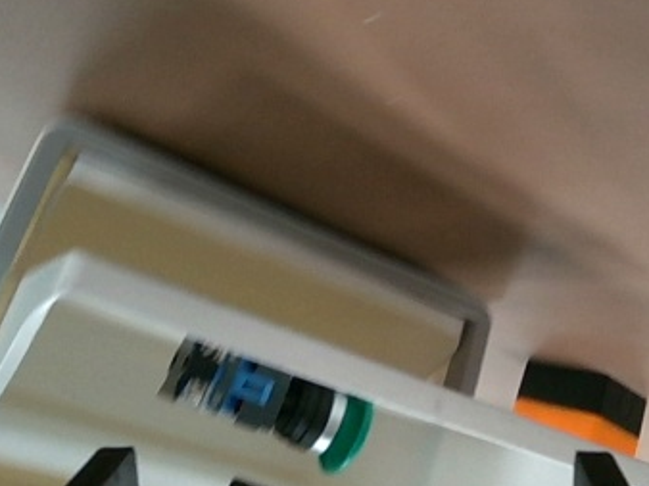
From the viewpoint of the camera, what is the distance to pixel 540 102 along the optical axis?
0.22m

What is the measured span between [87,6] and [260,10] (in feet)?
0.26

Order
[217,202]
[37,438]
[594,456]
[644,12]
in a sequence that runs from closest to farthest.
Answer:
[594,456] < [644,12] < [37,438] < [217,202]

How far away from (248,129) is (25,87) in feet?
0.43

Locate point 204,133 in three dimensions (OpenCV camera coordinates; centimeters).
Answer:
(-5.5, -5.2, 35.4)

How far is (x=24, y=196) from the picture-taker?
36.9 cm

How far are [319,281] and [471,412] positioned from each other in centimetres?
16.8

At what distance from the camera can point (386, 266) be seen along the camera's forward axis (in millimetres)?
443

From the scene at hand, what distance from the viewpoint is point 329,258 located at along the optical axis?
42.9 centimetres

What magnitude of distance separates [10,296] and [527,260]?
0.25 metres

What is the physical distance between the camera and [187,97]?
1.045 feet

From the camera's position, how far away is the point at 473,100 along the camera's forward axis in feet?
0.76

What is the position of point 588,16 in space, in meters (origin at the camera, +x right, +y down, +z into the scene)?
(0.063, -0.054, 0.171)

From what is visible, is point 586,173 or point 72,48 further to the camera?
point 72,48

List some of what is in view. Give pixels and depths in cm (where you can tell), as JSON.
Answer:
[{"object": "drawer", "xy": [127, 317]}, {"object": "button", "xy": [271, 404], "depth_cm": 29.4}]

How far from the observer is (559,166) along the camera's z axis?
25.2 cm

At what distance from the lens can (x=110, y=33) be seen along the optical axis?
285 millimetres

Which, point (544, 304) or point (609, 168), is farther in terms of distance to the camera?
point (544, 304)
